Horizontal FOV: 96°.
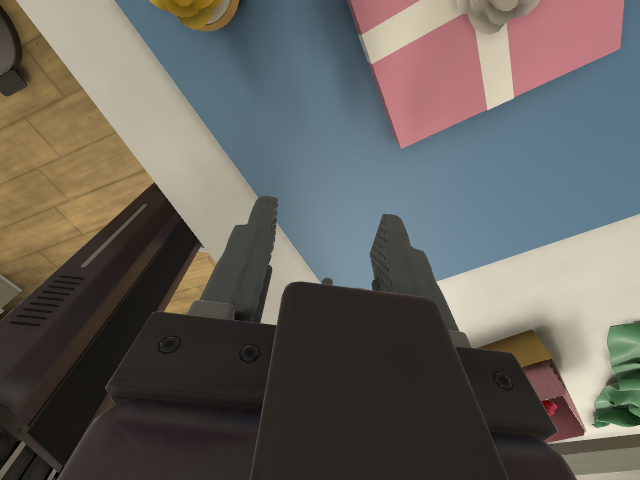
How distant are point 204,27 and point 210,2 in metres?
0.03

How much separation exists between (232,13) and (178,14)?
30 millimetres

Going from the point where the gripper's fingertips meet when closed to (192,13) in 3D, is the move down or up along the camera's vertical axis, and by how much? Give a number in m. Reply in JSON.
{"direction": "up", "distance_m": 0.102}

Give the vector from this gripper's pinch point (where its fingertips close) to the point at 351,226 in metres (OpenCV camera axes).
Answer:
(0.026, -0.006, 0.111)

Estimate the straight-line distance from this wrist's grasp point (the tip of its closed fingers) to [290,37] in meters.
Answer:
0.13

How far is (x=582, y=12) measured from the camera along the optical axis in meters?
0.16

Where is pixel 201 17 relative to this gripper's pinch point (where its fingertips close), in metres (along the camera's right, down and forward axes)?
(-0.062, -0.103, -0.015)

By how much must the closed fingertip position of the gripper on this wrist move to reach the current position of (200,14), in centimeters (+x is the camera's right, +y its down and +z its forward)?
(-6.3, -10.5, -1.4)

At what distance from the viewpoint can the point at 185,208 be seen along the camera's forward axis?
0.27 metres

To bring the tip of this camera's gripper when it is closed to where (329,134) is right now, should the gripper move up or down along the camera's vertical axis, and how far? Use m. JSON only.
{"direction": "up", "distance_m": 0.073}

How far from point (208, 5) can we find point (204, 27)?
0.03 m

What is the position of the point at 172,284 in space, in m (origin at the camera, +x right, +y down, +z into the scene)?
(-0.365, 0.110, 0.717)

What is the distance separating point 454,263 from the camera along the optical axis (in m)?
0.29

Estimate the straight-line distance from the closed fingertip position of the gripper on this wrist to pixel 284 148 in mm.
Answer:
100

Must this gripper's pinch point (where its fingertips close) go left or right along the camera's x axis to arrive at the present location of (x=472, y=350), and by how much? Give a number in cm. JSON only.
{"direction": "right", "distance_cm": 3.7}

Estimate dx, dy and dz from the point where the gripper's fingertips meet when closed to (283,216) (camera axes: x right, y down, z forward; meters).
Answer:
(-0.037, -0.014, 0.106)

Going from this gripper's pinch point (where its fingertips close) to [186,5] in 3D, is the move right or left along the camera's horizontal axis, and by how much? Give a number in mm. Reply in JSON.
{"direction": "left", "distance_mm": 64}

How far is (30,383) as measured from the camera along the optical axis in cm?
34.5

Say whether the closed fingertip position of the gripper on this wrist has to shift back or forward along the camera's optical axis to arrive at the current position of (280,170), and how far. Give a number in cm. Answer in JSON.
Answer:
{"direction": "forward", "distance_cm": 8.0}

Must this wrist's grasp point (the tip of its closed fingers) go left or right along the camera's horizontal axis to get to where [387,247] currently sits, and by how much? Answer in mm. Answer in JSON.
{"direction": "right", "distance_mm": 26}
